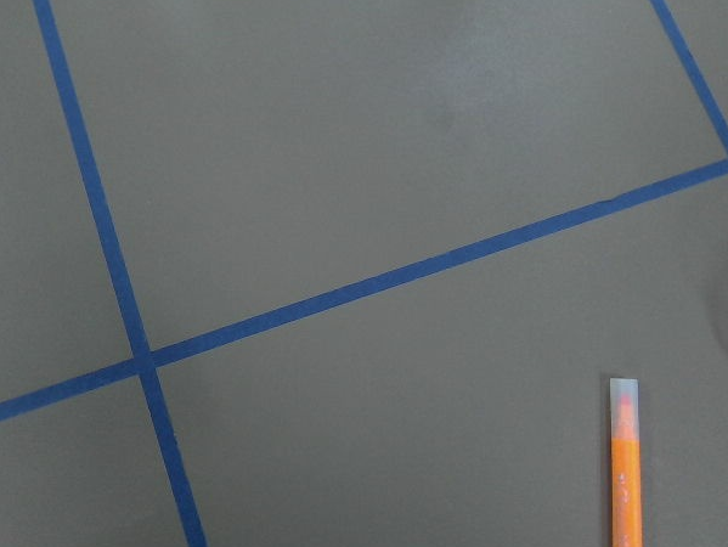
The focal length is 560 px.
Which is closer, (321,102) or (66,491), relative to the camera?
(66,491)

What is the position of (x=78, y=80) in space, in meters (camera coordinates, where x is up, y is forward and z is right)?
(0.123, 0.364, -0.183)

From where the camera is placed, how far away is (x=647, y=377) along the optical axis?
34.7 centimetres

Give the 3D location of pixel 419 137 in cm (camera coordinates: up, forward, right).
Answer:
(8.8, 36.9, 3.6)

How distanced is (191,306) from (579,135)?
0.273 m

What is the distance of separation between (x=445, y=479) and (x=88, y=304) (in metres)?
0.236

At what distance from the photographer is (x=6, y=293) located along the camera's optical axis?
336 millimetres

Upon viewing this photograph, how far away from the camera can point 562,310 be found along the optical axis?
1.155 ft

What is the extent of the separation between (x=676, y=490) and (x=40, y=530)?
0.369 meters

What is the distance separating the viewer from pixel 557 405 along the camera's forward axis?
1.117 feet

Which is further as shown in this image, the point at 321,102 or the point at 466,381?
the point at 321,102

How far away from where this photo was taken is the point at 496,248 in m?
0.359

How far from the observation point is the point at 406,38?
0.381 metres

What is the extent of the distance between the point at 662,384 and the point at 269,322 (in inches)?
9.67

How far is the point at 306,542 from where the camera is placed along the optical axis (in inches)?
12.55

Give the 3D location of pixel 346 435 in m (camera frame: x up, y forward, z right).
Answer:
(-0.096, 0.331, -0.010)

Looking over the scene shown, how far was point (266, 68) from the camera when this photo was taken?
0.372 metres

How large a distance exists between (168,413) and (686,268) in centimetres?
33.4

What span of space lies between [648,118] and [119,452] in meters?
0.395

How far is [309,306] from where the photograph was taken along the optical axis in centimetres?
34.6
